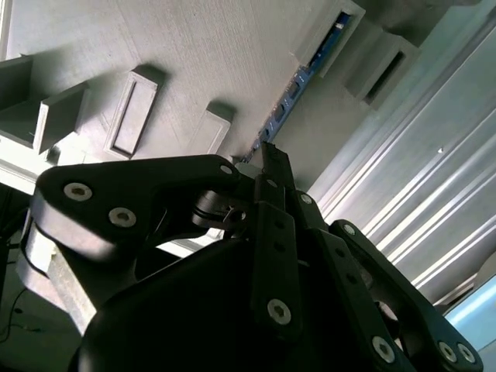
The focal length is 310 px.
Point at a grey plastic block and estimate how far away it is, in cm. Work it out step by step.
Pixel: (14, 70)
Endpoints: (16, 58), (16, 104)
Apparent span = 104 − 58 = 46 px
Physical span ≈ 2.7 cm
Depth = focal length × physical span ÷ apparent span = 310 × 2.7 ÷ 46 = 18.2 cm
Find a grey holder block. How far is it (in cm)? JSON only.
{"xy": [145, 80], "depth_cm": 17.3}
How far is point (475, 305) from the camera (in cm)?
23.2
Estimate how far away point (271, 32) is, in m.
0.169
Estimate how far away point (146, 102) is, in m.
0.182
